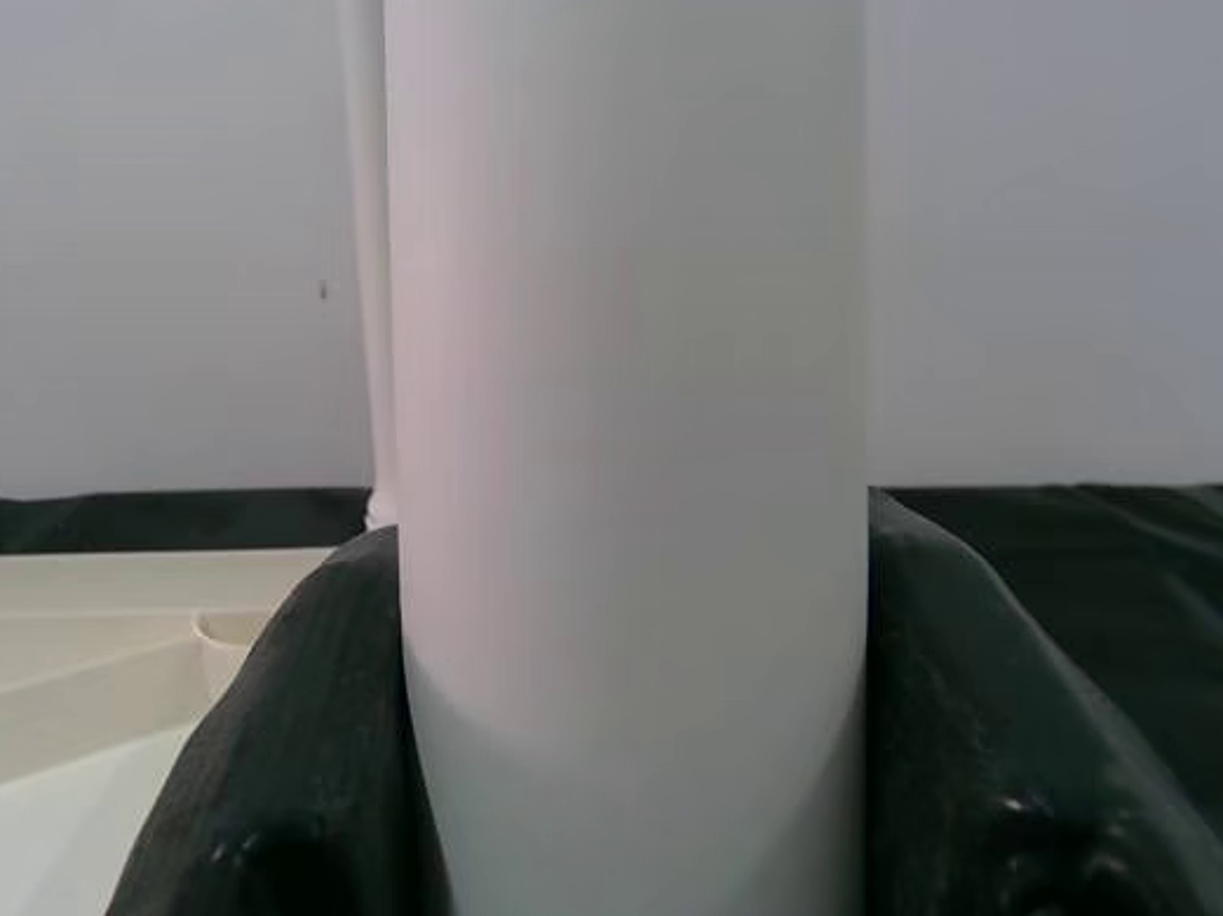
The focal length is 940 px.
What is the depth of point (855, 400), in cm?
6.5
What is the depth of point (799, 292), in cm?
6.1
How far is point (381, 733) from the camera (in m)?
0.063
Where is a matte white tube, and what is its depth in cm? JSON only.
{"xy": [625, 81], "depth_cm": 5.7}
